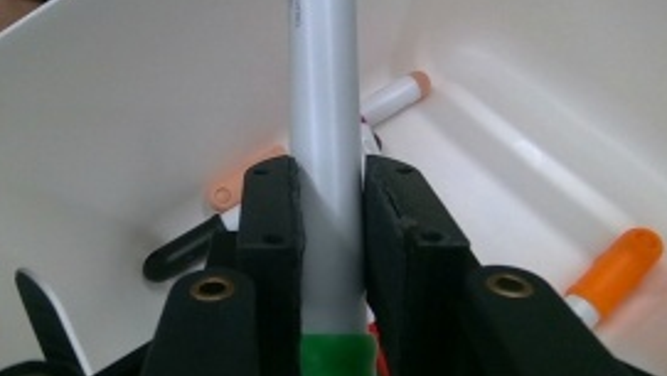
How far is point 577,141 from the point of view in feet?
0.884

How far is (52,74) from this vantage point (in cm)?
17.4

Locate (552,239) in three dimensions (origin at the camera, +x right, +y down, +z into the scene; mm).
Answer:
(99, 23, 255)

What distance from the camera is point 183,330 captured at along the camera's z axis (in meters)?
0.060

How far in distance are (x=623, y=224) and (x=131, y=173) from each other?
22.1cm

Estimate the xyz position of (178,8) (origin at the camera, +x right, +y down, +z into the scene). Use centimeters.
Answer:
(-5.8, -6.7, 19.1)

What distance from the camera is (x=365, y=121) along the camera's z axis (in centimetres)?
28.3

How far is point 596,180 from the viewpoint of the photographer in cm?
26.2

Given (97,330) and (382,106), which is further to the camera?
(382,106)

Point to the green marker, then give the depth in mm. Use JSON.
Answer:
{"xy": [323, 114], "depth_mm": 95}

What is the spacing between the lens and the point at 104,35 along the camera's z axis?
179mm

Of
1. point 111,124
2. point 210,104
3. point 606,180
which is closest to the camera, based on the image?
point 111,124

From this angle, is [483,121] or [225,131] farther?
[483,121]

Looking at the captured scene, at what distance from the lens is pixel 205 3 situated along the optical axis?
0.651 ft

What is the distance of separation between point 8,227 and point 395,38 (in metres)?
0.206

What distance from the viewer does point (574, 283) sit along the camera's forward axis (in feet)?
0.786

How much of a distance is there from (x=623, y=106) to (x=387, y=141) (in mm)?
109
